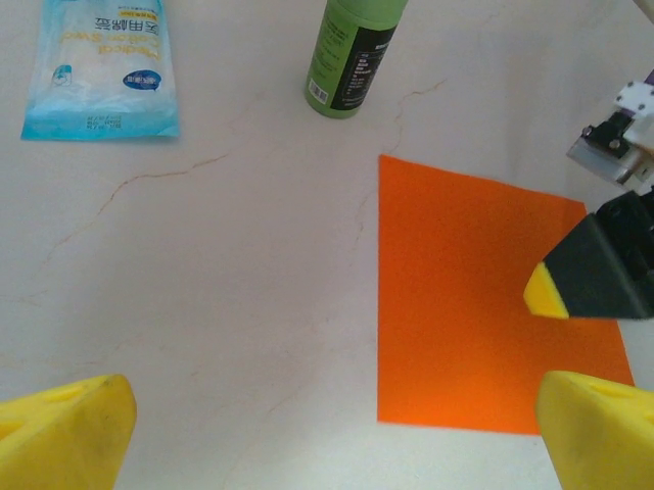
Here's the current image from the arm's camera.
* **the spot at pixel column 45, row 99 z distance from camera:** 26.2 cm
* **range to the spot at pixel column 54, row 75:** 27.0 cm
* **depth reading for the spot at pixel column 205, row 149:** 28.2 cm
* **depth reading for the spot at pixel column 334, row 230:** 28.0 cm
* **spatial distance the spot at pixel column 45, row 99 to the spot at pixel column 205, row 149:** 10.6 cm
* **depth reading for the spot at pixel column 491, row 382:** 26.0 cm
